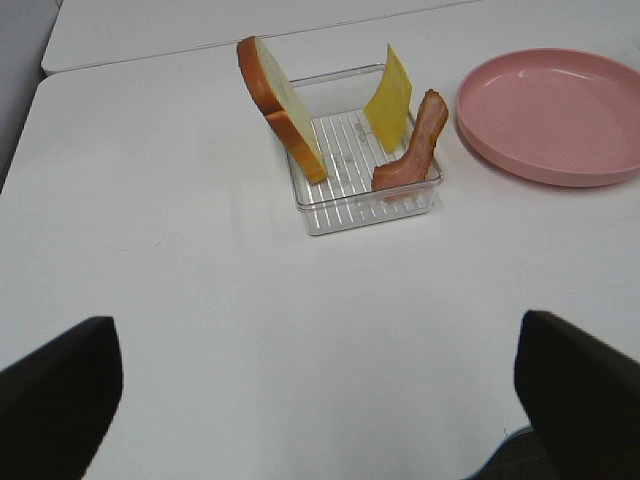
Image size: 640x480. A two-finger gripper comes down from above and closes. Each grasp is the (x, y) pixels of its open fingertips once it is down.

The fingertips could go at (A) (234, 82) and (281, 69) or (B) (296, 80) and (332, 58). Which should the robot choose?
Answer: A

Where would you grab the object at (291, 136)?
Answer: [[229, 80], [289, 79]]

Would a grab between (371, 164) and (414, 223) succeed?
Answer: Yes

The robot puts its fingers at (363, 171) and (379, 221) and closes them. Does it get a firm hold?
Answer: Yes

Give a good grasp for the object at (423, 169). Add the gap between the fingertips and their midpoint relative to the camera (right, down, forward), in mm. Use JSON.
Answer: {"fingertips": [[361, 169], [380, 223]], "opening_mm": 73, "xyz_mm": [50, -21, 474]}

